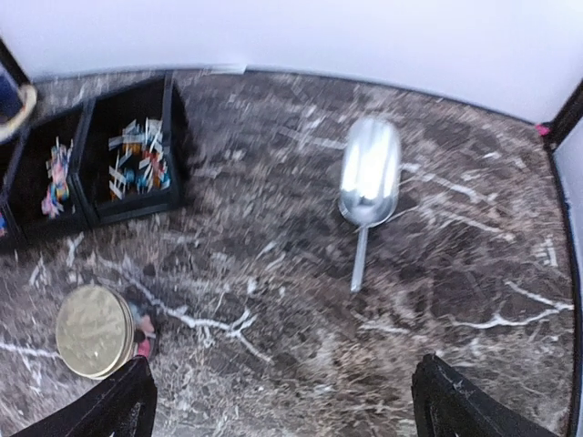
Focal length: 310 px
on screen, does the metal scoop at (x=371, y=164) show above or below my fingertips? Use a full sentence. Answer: The metal scoop at (x=371, y=164) appears above the fingertips in the picture.
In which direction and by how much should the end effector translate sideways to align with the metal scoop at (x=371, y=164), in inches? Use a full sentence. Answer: The TCP must translate sideways to align with the metal scoop at (x=371, y=164), by 3.4 inches to the right.
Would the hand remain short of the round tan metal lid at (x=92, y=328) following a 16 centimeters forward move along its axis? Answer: Nope.
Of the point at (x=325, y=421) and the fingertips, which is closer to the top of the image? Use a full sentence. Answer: The fingertips are nearer the top of the image than the point at (x=325, y=421).
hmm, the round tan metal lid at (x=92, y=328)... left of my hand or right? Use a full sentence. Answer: To center on the round tan metal lid at (x=92, y=328), the arm must translate left.
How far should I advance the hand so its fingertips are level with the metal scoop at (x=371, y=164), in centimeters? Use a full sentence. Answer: Along where the gripper points, the separation between its tips and the metal scoop at (x=371, y=164) is 23.1 centimeters.
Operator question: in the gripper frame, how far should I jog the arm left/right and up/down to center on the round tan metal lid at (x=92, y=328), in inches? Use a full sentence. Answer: The alignment correction needed for the round tan metal lid at (x=92, y=328) in the gripper frame is 6.5 inches to the left and 3.7 inches down.
